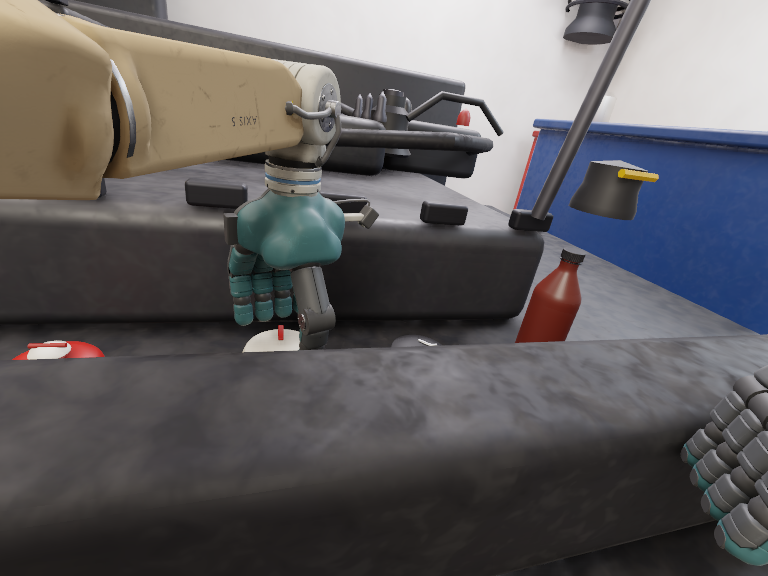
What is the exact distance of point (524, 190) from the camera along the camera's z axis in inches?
84.80

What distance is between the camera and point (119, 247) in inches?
21.38

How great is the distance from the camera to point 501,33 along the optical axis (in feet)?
8.892

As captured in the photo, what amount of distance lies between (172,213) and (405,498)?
529 millimetres

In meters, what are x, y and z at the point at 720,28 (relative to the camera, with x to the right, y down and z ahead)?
(2.099, -1.619, 2.224)

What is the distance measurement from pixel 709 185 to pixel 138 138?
1.657m

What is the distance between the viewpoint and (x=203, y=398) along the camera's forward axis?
26.4 centimetres

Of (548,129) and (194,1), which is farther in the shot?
(194,1)

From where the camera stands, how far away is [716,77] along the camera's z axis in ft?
7.351

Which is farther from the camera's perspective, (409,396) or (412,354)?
(412,354)

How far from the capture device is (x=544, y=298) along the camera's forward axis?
586 millimetres

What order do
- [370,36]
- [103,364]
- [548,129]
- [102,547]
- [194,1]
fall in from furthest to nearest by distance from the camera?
[370,36] > [194,1] > [548,129] > [103,364] > [102,547]

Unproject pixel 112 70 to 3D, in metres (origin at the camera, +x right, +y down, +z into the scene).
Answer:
(-0.122, -0.098, 0.160)

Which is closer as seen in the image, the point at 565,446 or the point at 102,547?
the point at 102,547

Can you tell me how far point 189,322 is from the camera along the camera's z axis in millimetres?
643

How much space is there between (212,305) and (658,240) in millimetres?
1589

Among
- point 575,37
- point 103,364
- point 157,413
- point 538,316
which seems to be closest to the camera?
point 157,413

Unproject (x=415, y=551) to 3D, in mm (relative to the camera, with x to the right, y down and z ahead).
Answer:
(24, 205, 277)

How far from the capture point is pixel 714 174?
1.219 metres

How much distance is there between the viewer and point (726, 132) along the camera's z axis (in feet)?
3.818

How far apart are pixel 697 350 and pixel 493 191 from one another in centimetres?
305.6

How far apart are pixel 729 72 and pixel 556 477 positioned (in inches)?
122.13

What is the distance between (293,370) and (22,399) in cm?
17.9
